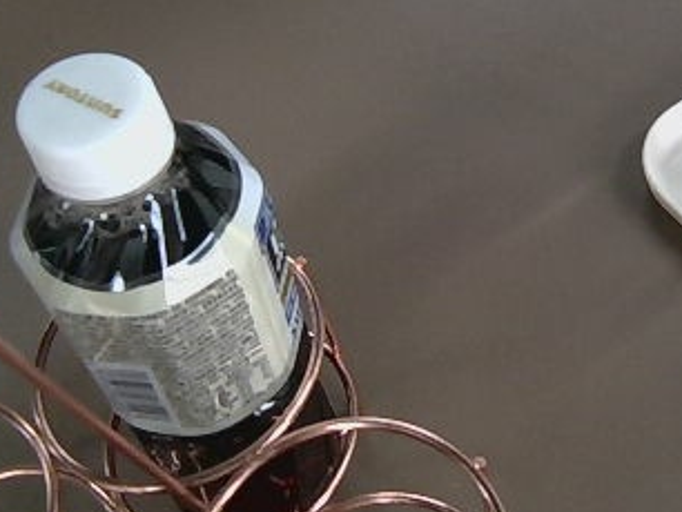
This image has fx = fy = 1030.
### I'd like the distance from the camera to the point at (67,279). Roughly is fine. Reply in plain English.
That's 247 mm.

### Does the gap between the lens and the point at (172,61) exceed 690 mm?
no

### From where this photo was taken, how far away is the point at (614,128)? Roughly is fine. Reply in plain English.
About 452 mm from the camera.

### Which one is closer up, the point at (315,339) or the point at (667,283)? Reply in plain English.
The point at (315,339).

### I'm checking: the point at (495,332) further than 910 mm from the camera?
no

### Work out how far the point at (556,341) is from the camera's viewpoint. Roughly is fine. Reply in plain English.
I'd say 405 mm.

